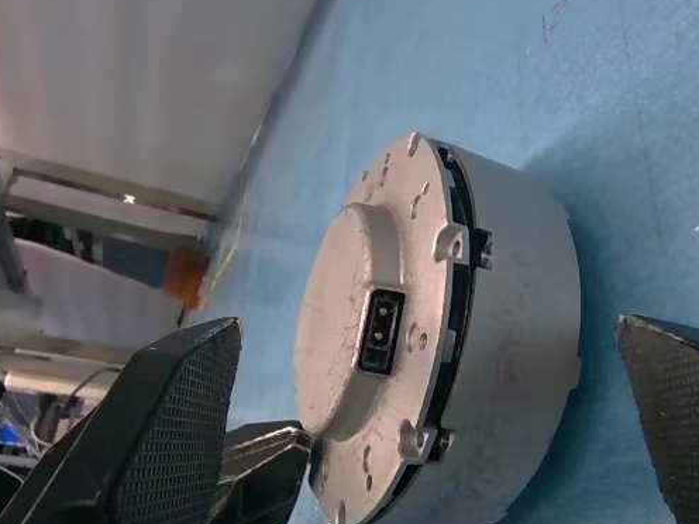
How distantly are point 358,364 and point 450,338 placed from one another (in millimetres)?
21

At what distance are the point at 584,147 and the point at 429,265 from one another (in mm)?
64

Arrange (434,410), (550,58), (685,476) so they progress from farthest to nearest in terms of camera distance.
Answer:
1. (550,58)
2. (434,410)
3. (685,476)

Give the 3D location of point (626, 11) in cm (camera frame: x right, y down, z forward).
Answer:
(7.1, -6.4, 14.0)

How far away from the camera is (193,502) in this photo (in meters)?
0.081

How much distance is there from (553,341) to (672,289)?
0.091 ft

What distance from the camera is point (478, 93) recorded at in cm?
20.9

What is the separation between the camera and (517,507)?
0.131 m

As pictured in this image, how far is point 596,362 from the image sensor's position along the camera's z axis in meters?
0.117

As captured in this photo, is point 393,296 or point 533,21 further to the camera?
point 533,21

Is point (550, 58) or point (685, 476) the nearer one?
point (685, 476)

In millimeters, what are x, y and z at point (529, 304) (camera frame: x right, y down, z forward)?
(34, 8, 104)

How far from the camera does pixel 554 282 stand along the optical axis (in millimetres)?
107

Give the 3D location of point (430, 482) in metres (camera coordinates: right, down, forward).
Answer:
(0.016, 0.043, 0.106)

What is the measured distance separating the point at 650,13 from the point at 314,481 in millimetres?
144

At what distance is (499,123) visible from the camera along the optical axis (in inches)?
7.44

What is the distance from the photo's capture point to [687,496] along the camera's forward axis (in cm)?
7.7

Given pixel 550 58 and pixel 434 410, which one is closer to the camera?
pixel 434 410

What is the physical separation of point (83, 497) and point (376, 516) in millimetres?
73

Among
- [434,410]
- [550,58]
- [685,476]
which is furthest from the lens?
[550,58]

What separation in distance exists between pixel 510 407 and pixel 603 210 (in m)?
0.056

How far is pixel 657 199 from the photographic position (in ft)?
0.382

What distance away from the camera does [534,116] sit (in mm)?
169
